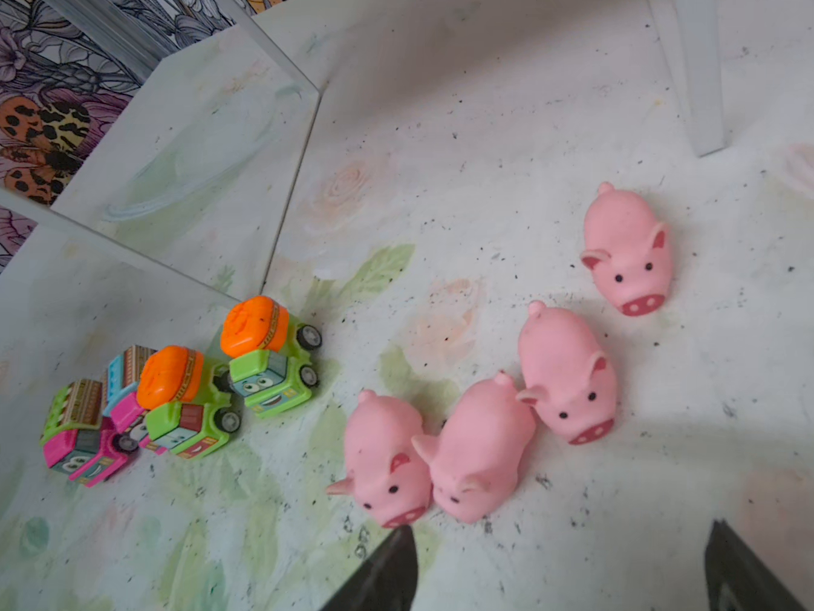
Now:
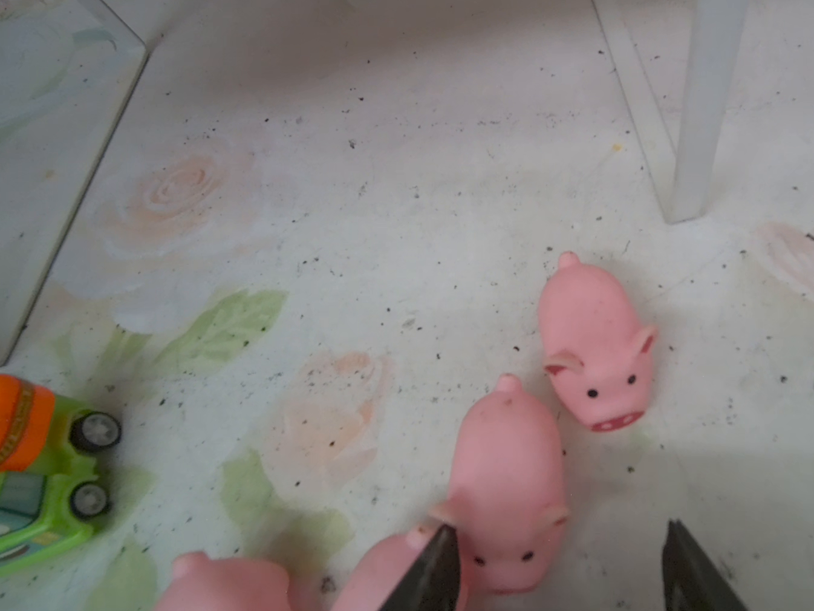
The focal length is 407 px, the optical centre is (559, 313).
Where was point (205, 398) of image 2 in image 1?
[368, 316]
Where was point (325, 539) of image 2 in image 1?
[443, 398]
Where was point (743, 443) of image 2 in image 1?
[750, 320]
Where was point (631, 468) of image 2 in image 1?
[657, 343]
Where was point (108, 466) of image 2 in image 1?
[316, 359]
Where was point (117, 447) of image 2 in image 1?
[320, 348]
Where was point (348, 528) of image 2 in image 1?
[457, 390]
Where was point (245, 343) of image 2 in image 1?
[390, 280]
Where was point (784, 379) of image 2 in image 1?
[791, 269]
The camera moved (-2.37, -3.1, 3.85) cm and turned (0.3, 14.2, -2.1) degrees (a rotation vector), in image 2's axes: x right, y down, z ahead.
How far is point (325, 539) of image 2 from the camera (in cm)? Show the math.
Same point in image 1: (443, 398)
Lens distortion: small, but non-square pixels can throw off triangulation
Depth ≈ 12.4 cm
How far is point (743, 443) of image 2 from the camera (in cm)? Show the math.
Same point in image 1: (750, 320)
Lens distortion: small, but non-square pixels can throw off triangulation
Depth ≈ 12.1 cm
